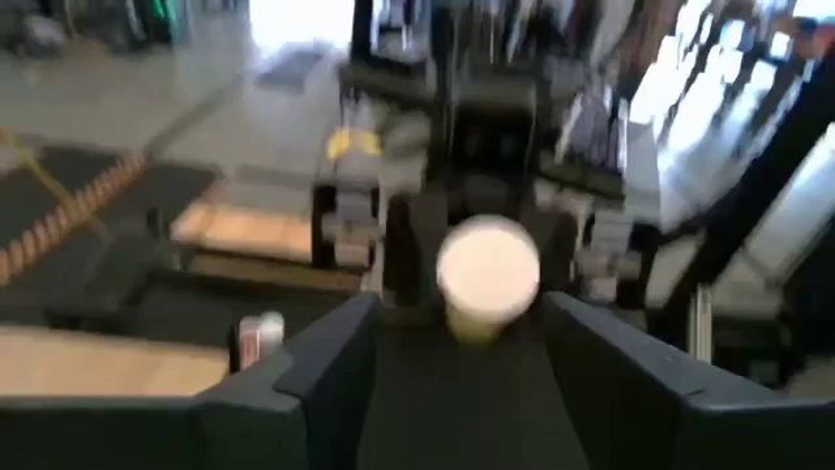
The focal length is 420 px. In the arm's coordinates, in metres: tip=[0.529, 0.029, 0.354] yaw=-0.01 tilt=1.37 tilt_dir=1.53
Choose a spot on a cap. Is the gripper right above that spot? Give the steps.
Cap: pixel (485, 266)
Spot straight below the gripper: below the picture
Offset right in the picture ≈ 0.006 m
Offset up in the picture ≈ 0.008 m
Picture right, in the arm's axes = (cos(yaw), sin(yaw)) = (cos(-0.01), sin(-0.01)) = (1.000, -0.010)
Picture up, in the arm's axes = (-sin(yaw), cos(yaw)) = (0.010, 1.000)
Move = offset right * picture right + offset up * picture up = 0.006 * (1.000, -0.010) + 0.008 * (0.010, 1.000) = (0.006, 0.008) m
Goal = tip + move = (0.529, 0.029) + (0.006, 0.008) = (0.535, 0.037) m
Distance to move = sqrt(0.006^2 + 0.008^2) = 0.010 m
Lined up (within 0.02 m)? 0.010 < 0.02, so yes
